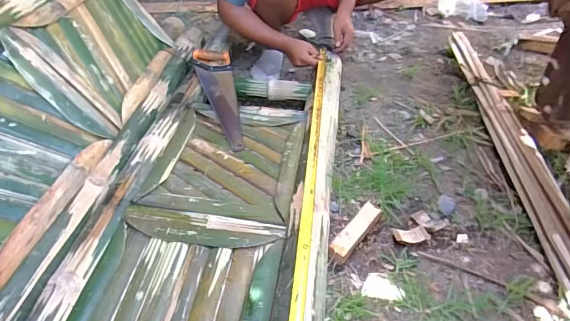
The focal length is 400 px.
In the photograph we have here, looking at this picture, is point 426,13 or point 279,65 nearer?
point 279,65

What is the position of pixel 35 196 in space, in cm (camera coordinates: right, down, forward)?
(-53.8, 7.7, 81.7)

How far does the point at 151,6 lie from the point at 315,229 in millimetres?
1705

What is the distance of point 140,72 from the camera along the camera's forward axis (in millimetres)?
1249

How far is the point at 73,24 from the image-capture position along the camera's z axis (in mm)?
1106

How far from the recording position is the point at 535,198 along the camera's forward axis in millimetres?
1002

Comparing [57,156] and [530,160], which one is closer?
[57,156]

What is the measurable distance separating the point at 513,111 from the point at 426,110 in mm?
235

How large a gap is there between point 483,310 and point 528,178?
392 millimetres

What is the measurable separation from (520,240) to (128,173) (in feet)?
3.06

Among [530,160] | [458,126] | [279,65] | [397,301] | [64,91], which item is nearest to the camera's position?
[397,301]

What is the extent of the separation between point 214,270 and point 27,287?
0.35 metres

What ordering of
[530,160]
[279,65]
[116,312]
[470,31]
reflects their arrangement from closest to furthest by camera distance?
[116,312] < [530,160] < [279,65] < [470,31]

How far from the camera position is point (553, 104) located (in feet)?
3.95

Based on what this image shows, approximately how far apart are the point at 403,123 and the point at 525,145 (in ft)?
1.10

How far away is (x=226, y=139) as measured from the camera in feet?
3.50

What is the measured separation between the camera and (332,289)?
2.724ft

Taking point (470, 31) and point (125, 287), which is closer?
point (125, 287)

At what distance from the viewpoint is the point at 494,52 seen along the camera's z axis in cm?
178.9

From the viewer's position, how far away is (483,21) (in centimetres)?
203.8

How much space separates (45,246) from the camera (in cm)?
77.5

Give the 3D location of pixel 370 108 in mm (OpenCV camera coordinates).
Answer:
(282, -173, 1401)

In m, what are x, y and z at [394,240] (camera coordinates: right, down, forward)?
(0.252, 0.187, 0.961)
